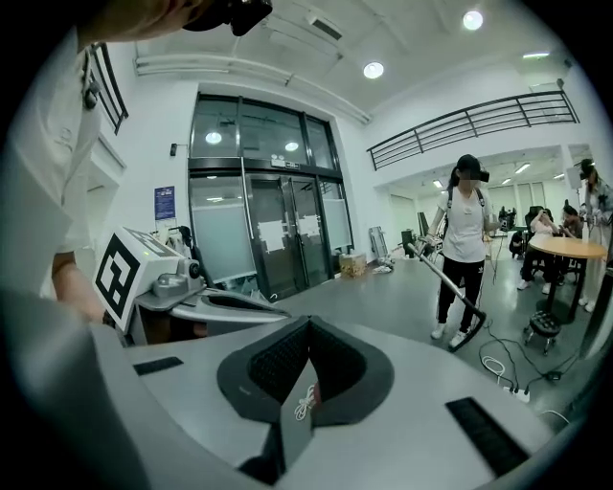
What's the distance from my viewpoint to point (375, 122)? Use cm. No need to be exact. Leave out the unit.

364

Could you estimate how far point (351, 212) is from the camera? Use cm. No need to be exact. Leave out the unit.

367

Out of point (264, 233) and point (316, 118), which is closer in?

point (264, 233)

If I'm looking through this camera, how far away is point (397, 253)? Use cm. No need to be exact. Leave out the unit.

442

